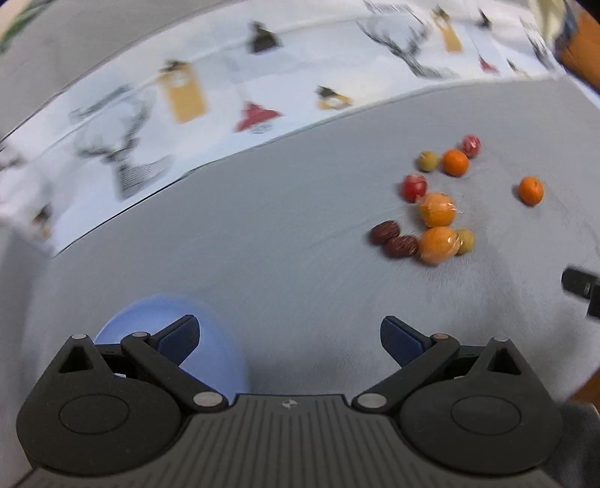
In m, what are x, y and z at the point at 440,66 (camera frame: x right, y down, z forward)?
(0.327, -0.405, 0.453)

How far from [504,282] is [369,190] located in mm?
185

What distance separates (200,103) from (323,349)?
17.25 inches

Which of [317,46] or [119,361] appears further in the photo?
[317,46]

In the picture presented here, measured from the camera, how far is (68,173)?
39.6cm

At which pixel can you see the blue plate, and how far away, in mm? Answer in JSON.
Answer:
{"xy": [221, 353], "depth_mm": 241}

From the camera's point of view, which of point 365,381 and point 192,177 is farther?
point 192,177

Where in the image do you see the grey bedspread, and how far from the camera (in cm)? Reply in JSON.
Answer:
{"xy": [300, 233], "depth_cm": 30.1}

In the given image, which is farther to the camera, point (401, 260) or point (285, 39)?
point (285, 39)

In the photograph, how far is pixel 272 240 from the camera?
303mm

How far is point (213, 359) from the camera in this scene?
0.774ft

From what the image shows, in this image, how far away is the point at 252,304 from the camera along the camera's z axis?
26.5 cm

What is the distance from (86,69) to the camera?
32.4cm

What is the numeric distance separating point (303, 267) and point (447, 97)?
1.402 ft

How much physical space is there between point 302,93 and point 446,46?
1.280ft

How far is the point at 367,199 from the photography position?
309 millimetres

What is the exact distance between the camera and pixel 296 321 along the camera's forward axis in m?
0.247

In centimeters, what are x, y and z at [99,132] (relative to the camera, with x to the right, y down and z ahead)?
(-36.1, -22.0, 39.8)

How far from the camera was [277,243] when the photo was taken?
0.984 feet

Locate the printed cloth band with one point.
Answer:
[180,94]
